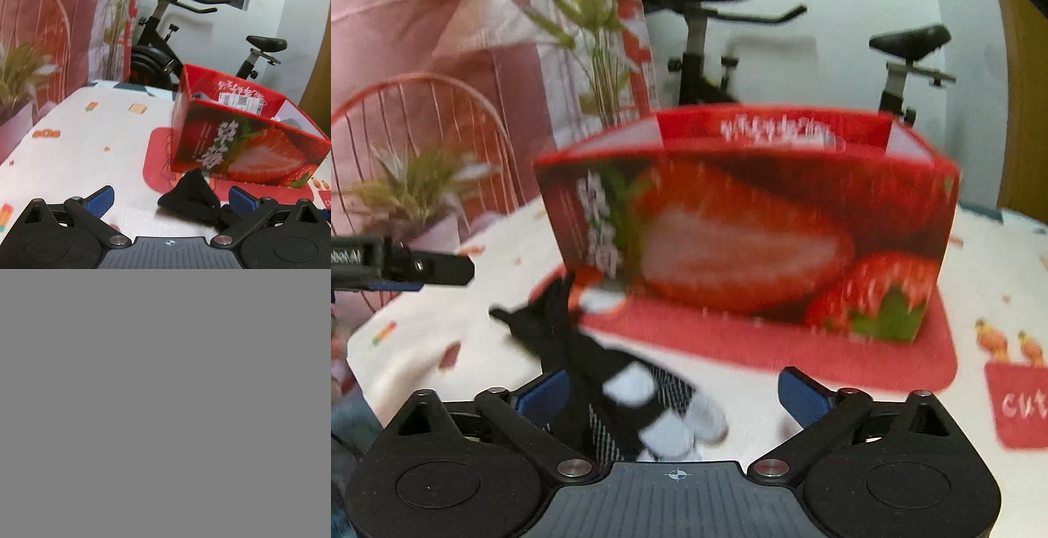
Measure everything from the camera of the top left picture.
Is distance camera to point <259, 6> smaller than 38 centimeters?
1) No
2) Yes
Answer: 1)
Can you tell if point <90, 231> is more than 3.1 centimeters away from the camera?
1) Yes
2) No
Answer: 1)
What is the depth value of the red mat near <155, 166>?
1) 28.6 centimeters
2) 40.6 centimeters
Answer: 1)
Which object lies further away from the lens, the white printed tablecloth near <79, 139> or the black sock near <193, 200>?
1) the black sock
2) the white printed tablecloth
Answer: 2)
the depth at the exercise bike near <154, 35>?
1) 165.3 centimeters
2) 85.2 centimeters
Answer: 2)
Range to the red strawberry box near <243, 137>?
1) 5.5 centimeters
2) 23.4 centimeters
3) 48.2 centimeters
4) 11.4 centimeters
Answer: 2)
